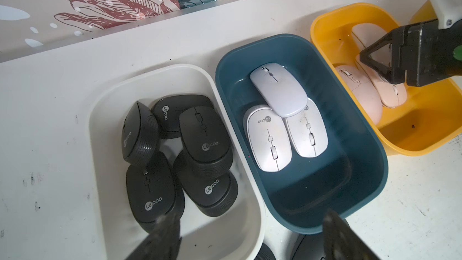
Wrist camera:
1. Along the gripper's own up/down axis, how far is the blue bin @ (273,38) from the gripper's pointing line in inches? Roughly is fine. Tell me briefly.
Approximately 2 inches up.
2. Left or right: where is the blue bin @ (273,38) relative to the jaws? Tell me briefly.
Easy: right.
